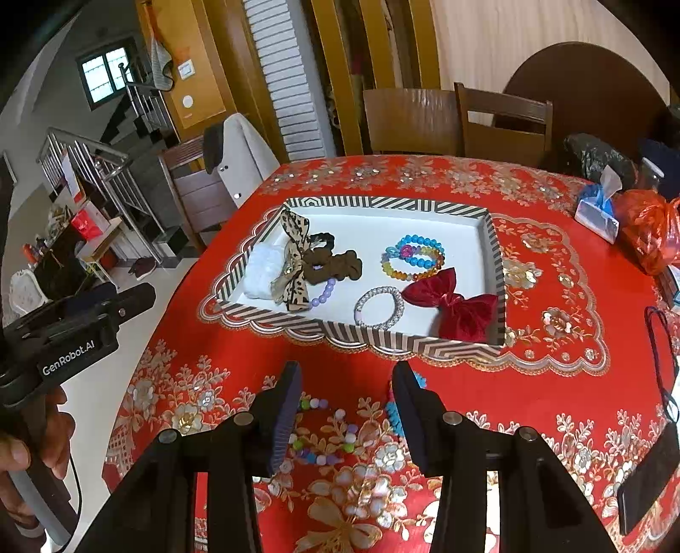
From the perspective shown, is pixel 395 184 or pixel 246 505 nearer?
pixel 246 505

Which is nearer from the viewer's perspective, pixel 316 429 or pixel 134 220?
pixel 316 429

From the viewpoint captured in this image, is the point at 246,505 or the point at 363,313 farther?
the point at 363,313

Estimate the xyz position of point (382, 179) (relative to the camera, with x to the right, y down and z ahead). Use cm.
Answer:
(8.1, -24.7, 48.4)

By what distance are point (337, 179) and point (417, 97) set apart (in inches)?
23.04

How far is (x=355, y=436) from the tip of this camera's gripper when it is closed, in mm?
118

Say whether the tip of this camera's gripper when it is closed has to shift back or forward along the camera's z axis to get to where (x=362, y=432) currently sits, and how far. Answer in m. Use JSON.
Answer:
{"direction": "forward", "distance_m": 0.085}

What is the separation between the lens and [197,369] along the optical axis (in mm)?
283

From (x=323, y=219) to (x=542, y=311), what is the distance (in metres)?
0.351

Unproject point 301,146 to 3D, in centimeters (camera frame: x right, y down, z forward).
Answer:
(-18.8, -70.3, 102.6)

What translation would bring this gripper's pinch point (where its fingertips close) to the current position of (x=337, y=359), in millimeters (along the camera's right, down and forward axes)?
(-7, 23, 135)

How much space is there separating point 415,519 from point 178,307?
1.366 feet

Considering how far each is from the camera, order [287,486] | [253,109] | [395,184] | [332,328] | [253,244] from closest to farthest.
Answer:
[287,486], [332,328], [253,244], [395,184], [253,109]

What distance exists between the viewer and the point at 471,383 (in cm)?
22.2

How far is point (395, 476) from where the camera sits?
0.603ft

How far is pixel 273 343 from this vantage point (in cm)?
28.9

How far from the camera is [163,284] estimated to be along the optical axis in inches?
66.97

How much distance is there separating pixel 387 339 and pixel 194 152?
3.226 feet

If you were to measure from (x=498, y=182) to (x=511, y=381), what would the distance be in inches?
16.63

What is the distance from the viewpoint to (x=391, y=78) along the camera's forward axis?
0.704m

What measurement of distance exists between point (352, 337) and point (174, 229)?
7.516 ft

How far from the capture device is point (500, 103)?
0.579 m

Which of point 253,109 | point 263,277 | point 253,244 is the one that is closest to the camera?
point 263,277

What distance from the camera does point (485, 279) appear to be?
0.945 ft

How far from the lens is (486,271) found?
29.3cm

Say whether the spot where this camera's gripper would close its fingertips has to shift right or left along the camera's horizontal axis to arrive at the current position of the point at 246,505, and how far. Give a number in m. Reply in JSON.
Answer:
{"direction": "left", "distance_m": 0.023}

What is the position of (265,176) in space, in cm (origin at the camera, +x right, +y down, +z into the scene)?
(-27.5, -44.5, 83.0)
